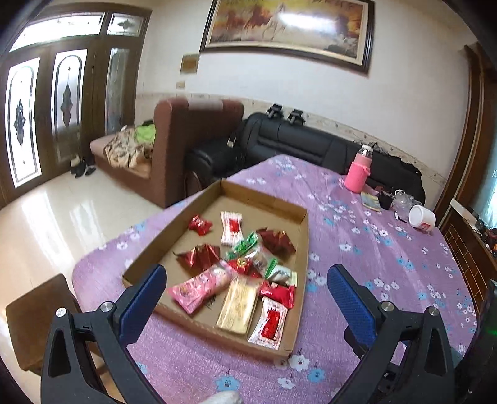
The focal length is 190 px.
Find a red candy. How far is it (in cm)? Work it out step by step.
Location: (202, 226)
Opposite edges: (190, 221), (209, 230)
Size in pixels = √((209 - 190)² + (230 - 221)²) = 21 px
Real size ≈ 3.7 cm
Depth = focal length × real size / size in pixels = 190 × 3.7 / 21 = 33.5 cm
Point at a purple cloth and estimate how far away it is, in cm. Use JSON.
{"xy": [175, 354], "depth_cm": 14.9}
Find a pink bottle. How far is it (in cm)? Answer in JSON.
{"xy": [359, 171], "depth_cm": 61.6}
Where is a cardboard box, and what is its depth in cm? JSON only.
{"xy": [259, 209], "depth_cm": 42.3}
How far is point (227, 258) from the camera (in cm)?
27.1
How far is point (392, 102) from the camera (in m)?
1.188
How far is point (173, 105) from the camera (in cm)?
109.3
